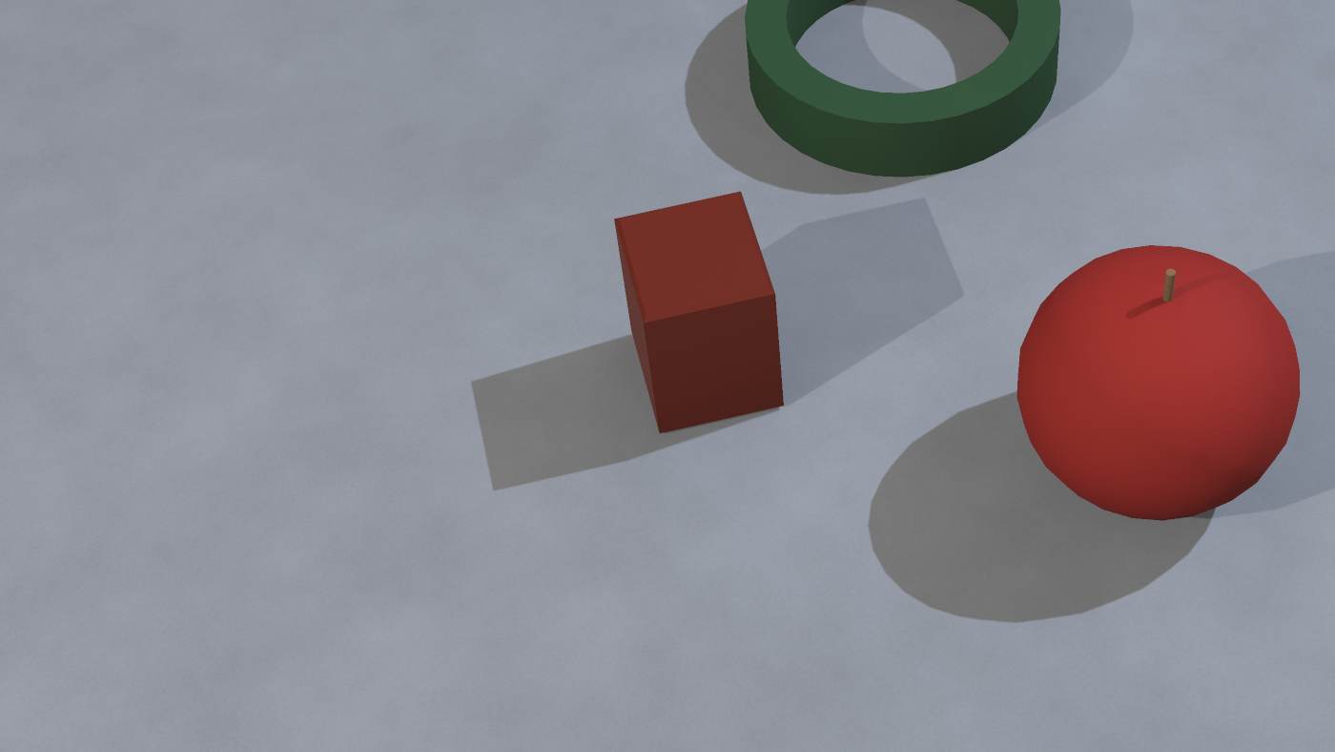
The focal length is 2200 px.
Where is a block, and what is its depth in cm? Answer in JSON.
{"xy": [701, 311], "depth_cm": 61.4}
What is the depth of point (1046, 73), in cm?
71.1
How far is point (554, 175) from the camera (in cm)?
72.6
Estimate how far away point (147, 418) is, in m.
0.674
